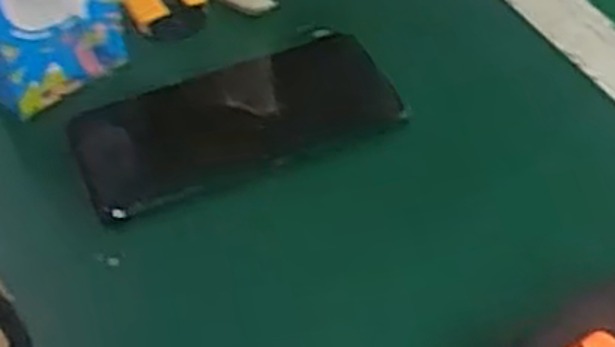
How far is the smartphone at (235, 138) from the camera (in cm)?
52.4
